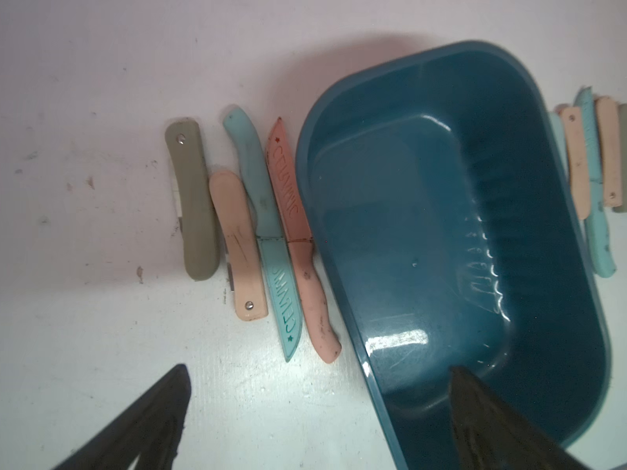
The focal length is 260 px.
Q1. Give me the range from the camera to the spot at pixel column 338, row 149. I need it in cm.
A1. 19.5

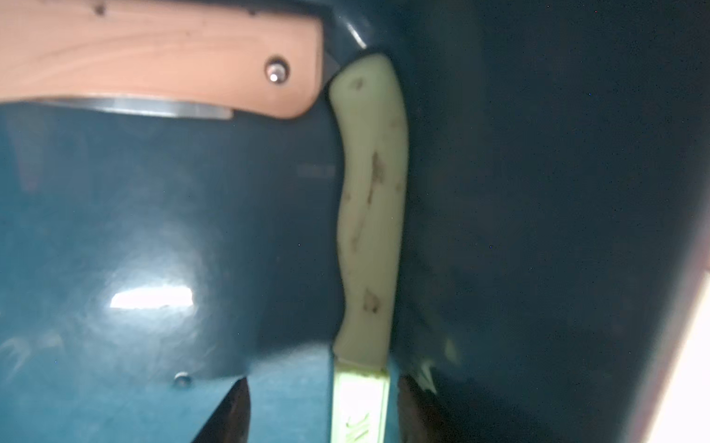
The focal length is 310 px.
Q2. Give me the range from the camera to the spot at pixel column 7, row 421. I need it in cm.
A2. 9.1

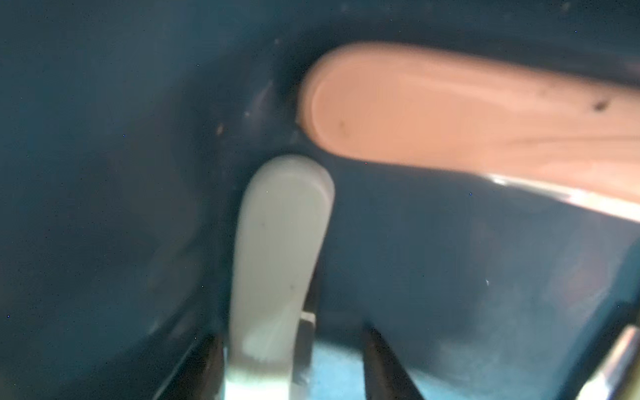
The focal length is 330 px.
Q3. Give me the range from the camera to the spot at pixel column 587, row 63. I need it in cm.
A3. 6.9

